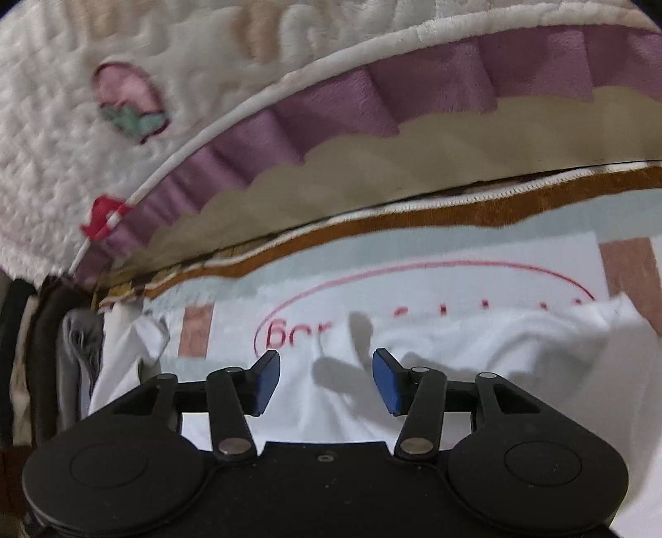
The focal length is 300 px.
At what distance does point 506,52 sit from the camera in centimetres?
9.8

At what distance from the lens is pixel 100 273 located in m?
0.434

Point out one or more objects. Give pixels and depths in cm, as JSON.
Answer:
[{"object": "mat", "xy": [455, 286], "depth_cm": 19.6}]

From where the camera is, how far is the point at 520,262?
17.3cm

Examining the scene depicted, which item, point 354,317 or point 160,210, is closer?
point 354,317

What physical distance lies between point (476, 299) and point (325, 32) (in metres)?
0.181

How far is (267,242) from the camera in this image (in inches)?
12.58

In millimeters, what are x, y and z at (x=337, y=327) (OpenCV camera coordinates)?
(10, 30, 238)

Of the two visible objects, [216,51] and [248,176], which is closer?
[216,51]

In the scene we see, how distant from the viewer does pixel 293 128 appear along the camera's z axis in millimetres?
176

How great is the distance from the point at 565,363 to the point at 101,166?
1.296ft

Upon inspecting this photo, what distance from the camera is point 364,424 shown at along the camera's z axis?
198 millimetres

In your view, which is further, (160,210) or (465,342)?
(160,210)

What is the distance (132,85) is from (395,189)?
21.1 cm

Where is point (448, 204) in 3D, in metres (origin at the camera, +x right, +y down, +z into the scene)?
(0.095, -0.064, 0.217)

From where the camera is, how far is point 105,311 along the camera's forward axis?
1.304 feet

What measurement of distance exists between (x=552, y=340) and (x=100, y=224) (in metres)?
0.456

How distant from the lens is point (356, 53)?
12.2cm
